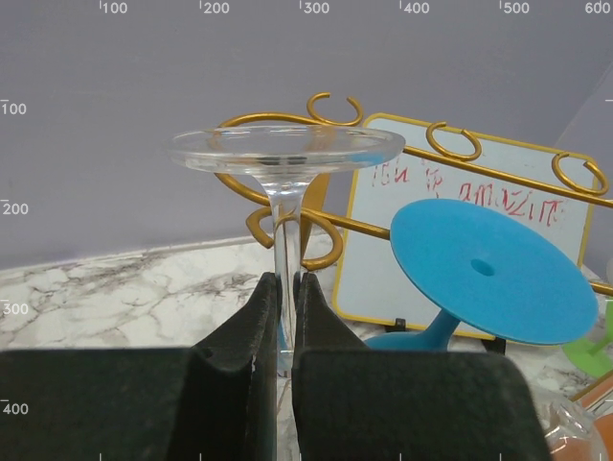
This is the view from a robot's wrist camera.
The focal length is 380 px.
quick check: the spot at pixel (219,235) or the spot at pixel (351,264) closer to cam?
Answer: The spot at pixel (351,264)
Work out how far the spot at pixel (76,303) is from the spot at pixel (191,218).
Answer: 18.7 cm
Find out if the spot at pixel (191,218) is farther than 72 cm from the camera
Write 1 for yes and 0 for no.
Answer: 0
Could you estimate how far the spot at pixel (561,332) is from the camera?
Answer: 11.6 cm
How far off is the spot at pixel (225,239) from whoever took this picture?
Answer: 61.0 cm
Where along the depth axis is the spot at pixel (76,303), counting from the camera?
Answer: 46.8 cm
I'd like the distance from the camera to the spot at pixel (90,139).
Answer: 42.6 cm
